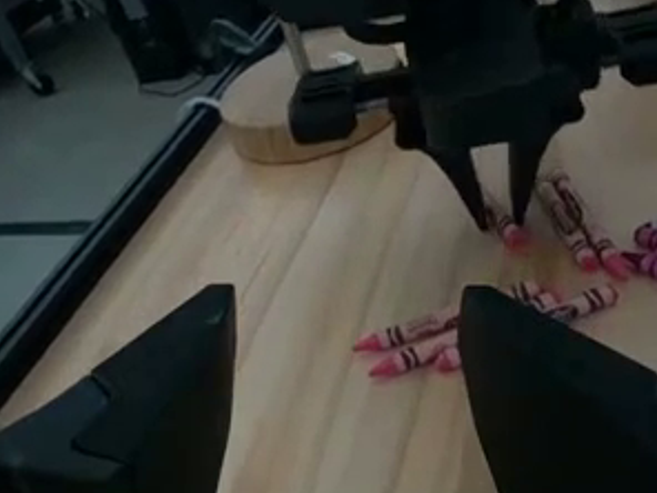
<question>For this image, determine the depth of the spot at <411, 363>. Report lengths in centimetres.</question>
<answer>Approximately 32.4 centimetres</answer>
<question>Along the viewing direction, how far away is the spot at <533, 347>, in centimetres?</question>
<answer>Approximately 8.5 centimetres</answer>
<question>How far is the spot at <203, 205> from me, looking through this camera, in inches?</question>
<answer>Approximately 19.3 inches</answer>
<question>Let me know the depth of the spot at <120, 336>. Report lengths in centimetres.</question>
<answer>Approximately 40.3 centimetres</answer>
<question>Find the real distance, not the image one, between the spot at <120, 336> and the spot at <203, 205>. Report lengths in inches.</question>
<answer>Approximately 4.8 inches</answer>
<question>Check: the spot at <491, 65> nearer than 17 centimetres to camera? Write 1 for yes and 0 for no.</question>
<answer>0</answer>
